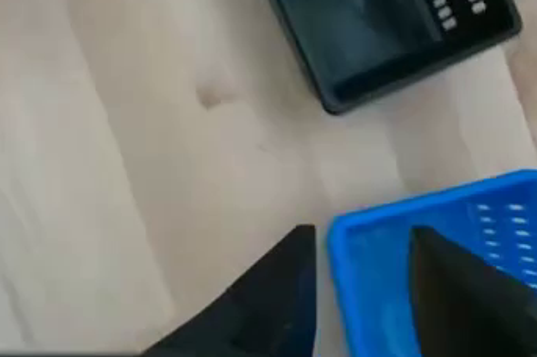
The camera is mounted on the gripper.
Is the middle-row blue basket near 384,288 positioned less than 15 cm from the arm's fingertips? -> No.
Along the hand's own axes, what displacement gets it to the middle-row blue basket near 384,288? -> 2.5 cm to the right, 11.2 cm down, 14.7 cm forward.
